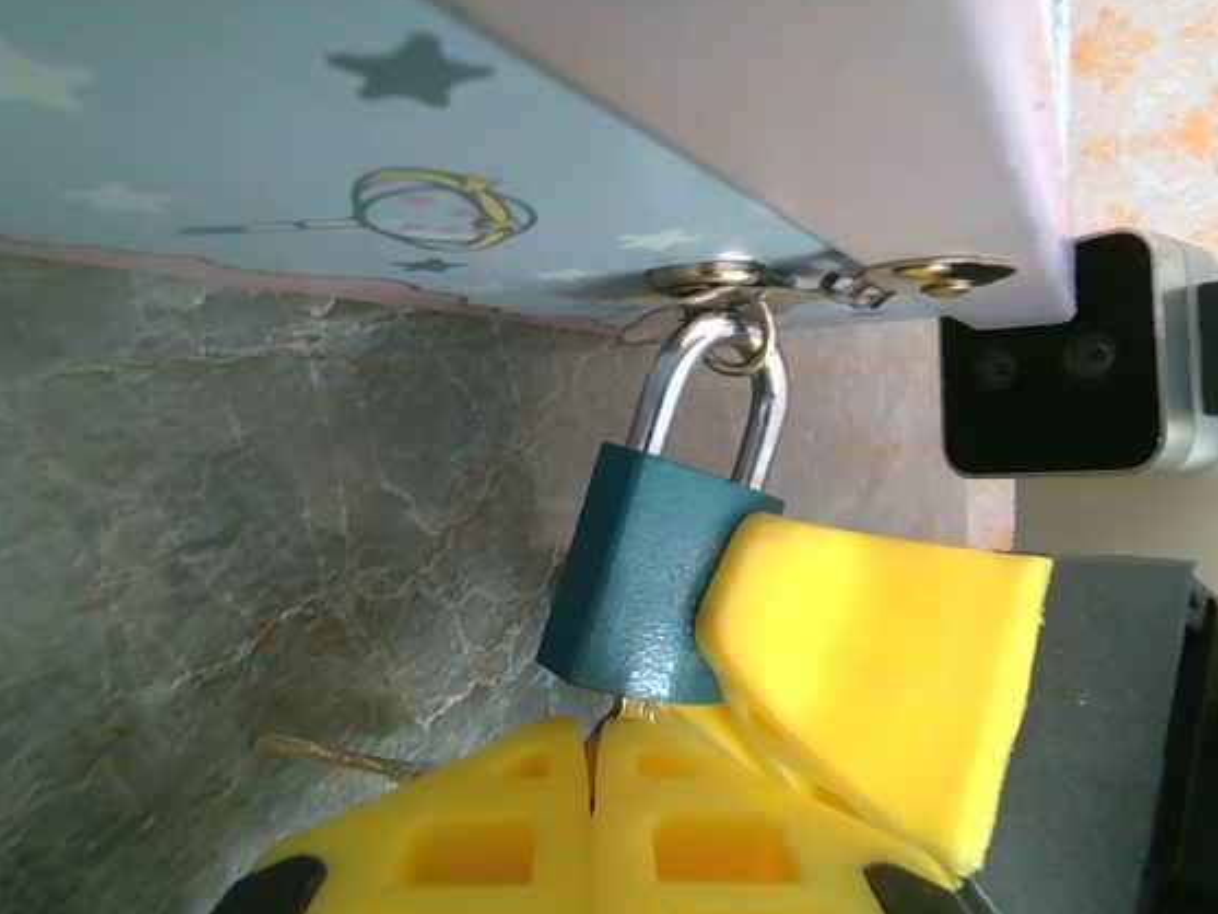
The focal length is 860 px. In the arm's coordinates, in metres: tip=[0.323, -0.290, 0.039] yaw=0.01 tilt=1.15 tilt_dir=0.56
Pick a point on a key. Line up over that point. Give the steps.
Key: pixel (639, 713)
Where the gripper would land: (392, 731)
Offset right in the picture ≈ 0.000 m
Offset up in the picture ≈ 0.006 m
Picture right, in the arm's axes = (cos(yaw), sin(yaw)) = (cos(0.01), sin(0.01)) = (1.000, 0.010)
Picture up, in the arm's axes = (-sin(yaw), cos(yaw)) = (-0.010, 1.000)
Move = offset right · picture right + offset up · picture up = 0.000 · (1.000, 0.010) + 0.006 · (-0.010, 1.000) = (0.000, 0.006) m
New position = tip + move = (0.323, -0.290) + (0.000, 0.006) = (0.323, -0.284) m
Length of the move = √(0.000² + 0.006²) = 0.006 m
Lined up to begin with (within 0.02 m)? 0.006 < 0.02, so yes
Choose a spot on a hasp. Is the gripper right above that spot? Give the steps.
Hasp: pixel (711, 287)
Where the gripper would land: (392, 731)
Offset right in the picture ≈ -0.008 m, after correcting for the viewing angle (in raw pixels, the point is right of the landing spot)
Offset up in the picture ≈ 0.049 m
Picture right, in the arm's axes = (cos(yaw), sin(yaw)) = (cos(0.01), sin(0.01)) = (1.000, 0.010)
Picture up, in the arm's axes = (-sin(yaw), cos(yaw)) = (-0.010, 1.000)
Move = offset right · picture right + offset up · picture up = -0.008 · (1.000, 0.010) + 0.049 · (-0.010, 1.000) = (-0.008, 0.049) m
New position = tip + move = (0.323, -0.290) + (-0.008, 0.049) = (0.315, -0.241) m
Length of the move = √((-0.008)² + 0.049²) = 0.050 m
Lined up (within 0.02 m)? 0.050 ≥ 0.02, so no
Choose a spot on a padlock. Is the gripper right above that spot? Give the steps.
Padlock: pixel (657, 578)
Where the gripper would land: (392, 731)
Offset right in the picture ≈ -0.004 m
Offset up in the picture ≈ 0.021 m
Picture right, in the arm's axes = (cos(yaw), sin(yaw)) = (cos(0.01), sin(0.01)) = (1.000, 0.010)
Picture up, in the arm's axes = (-sin(yaw), cos(yaw)) = (-0.010, 1.000)
Move = offset right · picture right + offset up · picture up = -0.004 · (1.000, 0.010) + 0.021 · (-0.010, 1.000) = (-0.004, 0.021) m
New position = tip + move = (0.323, -0.290) + (-0.004, 0.021) = (0.319, -0.269) m
Length of the move = √((-0.004)² + 0.021²) = 0.021 m
Lined up (within 0.02 m)? 0.021 ≥ 0.02, so no
